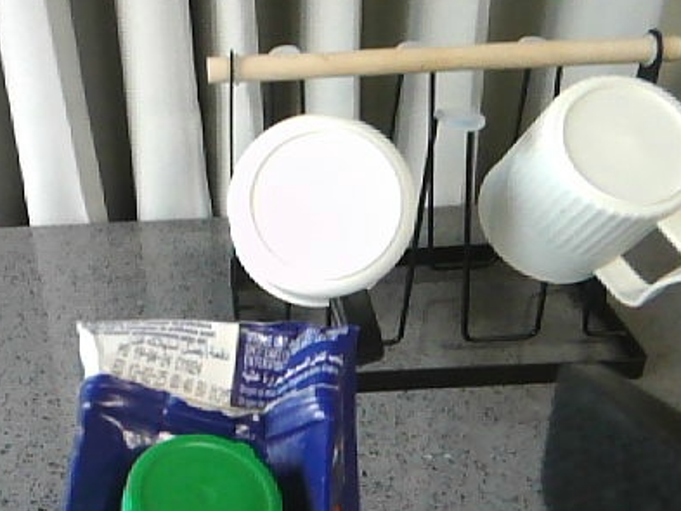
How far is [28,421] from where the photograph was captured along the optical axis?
0.447m

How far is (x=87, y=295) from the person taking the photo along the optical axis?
21.49 inches

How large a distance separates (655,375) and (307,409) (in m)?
0.369

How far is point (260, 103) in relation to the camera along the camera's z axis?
574 mm

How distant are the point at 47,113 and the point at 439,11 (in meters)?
0.276

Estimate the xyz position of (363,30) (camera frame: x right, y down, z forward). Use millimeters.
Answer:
(16, -159, 598)

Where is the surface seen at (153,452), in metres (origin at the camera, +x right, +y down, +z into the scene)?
(-0.037, 0.039, 0.166)

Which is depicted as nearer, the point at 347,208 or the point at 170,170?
the point at 347,208

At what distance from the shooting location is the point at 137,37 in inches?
21.60

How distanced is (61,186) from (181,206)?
0.089 metres

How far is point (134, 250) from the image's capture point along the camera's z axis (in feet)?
1.951

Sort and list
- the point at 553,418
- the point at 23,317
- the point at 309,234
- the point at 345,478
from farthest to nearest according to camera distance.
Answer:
the point at 23,317
the point at 309,234
the point at 345,478
the point at 553,418

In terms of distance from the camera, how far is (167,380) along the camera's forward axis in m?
0.186

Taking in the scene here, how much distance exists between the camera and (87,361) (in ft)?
0.600

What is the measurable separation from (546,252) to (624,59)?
10.6 cm

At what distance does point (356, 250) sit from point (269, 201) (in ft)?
0.145

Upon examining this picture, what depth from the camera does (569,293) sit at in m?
0.552

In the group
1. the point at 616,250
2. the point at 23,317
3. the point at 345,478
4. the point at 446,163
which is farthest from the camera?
the point at 446,163

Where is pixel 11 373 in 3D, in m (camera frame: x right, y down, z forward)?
(-0.190, 0.068, 0.480)

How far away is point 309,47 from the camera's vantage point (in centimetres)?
57.8

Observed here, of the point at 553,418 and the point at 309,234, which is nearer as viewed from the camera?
the point at 553,418

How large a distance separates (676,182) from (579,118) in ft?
0.166

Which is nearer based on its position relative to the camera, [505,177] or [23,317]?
[505,177]
